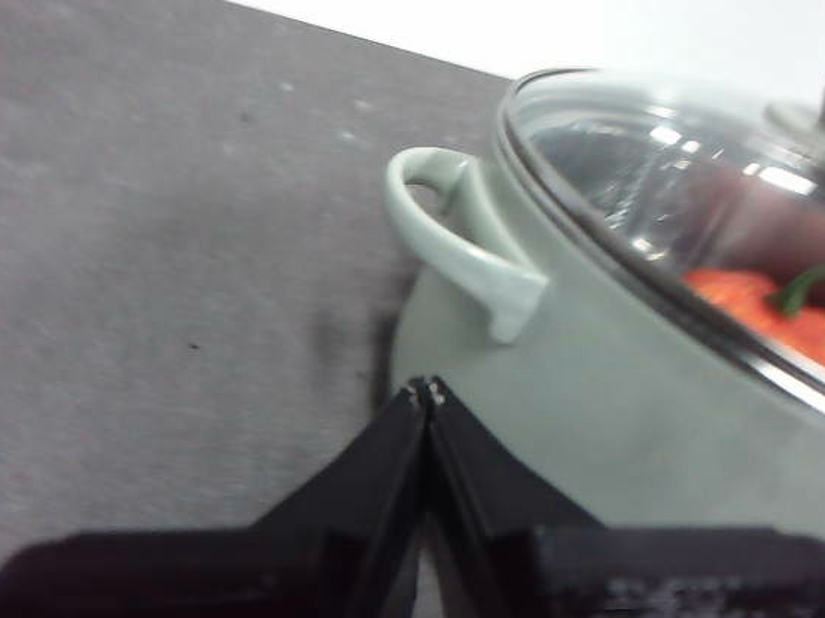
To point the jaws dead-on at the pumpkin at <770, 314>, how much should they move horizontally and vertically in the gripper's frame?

right 0.148 metres, then down 0.051 metres

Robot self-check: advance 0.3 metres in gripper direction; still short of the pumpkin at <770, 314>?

nope

